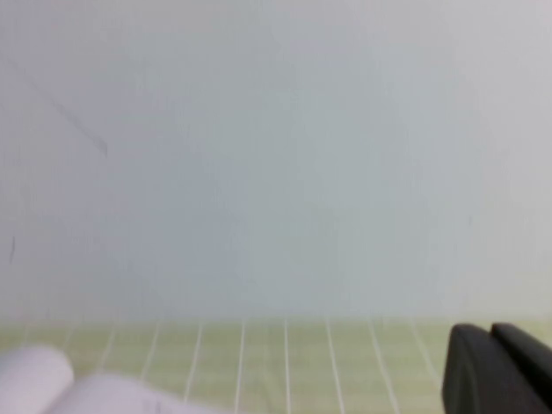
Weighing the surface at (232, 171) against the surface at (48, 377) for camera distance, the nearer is the surface at (48, 377).
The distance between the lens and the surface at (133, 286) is five hundred ninety-nine millimetres.
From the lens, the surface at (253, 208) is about five hundred sixty-two millimetres away.
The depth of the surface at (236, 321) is six hundred ten millimetres.
